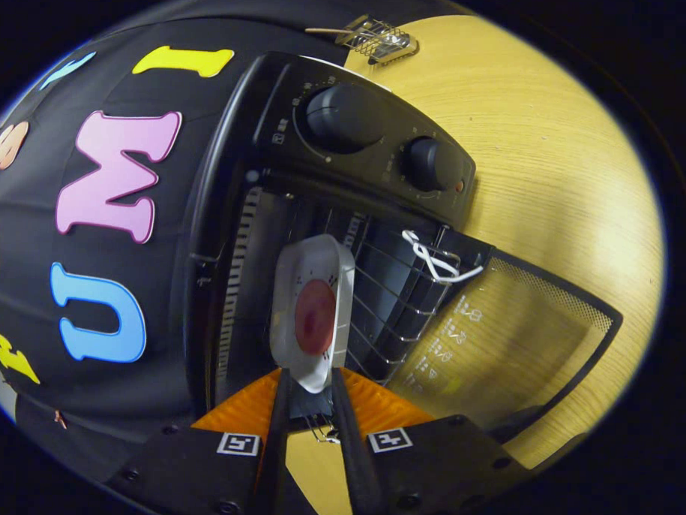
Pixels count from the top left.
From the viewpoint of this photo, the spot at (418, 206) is 144 millimeters away.
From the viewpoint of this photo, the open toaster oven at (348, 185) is 117 millimeters away.
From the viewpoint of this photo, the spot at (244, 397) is 95 millimeters away.
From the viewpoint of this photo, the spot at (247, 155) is 91 millimeters away.
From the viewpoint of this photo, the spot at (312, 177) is 107 millimeters away.
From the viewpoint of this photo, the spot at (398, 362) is 182 millimeters away.
